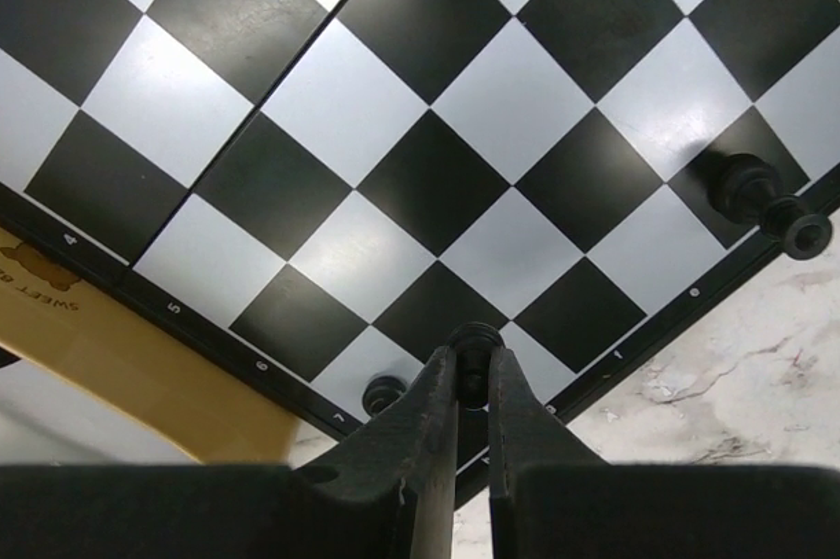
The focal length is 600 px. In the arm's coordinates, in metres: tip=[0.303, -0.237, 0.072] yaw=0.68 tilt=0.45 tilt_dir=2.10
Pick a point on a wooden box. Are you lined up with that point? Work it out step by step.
Wooden box: at (95, 346)
Where the gripper would land: (471, 292)
Error right in the picture ≈ -0.104 m
Error up in the picture ≈ -0.005 m
Picture right, in the arm's axes = (cos(yaw), sin(yaw)) = (cos(0.68), sin(0.68)) = (0.778, 0.629)
Picture up, in the arm's axes = (-sin(yaw), cos(yaw)) = (-0.629, 0.778)
Move = error right · picture right + error up · picture up = -0.104 · (0.778, 0.629) + (-0.005) · (-0.629, 0.778) = (-0.078, -0.069) m
Target = tip + move = (0.303, -0.237) + (-0.078, -0.069) = (0.225, -0.306) m
Distance to move = √((-0.078)² + (-0.069)²) = 0.104 m
Lined up (within 0.02 m)? 0.104 ≥ 0.02, so no
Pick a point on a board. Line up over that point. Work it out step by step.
Board: at (466, 128)
Where the gripper would land: (471, 292)
Error right in the picture ≈ 0.000 m
Error up in the picture ≈ 0.050 m
Picture right, in the arm's axes = (cos(yaw), sin(yaw)) = (cos(0.68), sin(0.68)) = (0.778, 0.629)
Picture up, in the arm's axes = (-sin(yaw), cos(yaw)) = (-0.629, 0.778)
Move = error right · picture right + error up · picture up = 0.000 · (0.778, 0.629) + 0.050 · (-0.629, 0.778) = (-0.031, 0.039) m
Target = tip + move = (0.303, -0.237) + (-0.031, 0.039) = (0.272, -0.198) m
Distance to move = √((-0.031)² + 0.039²) = 0.050 m
Lined up before moving (within 0.02 m)? 0.050 ≥ 0.02, so no
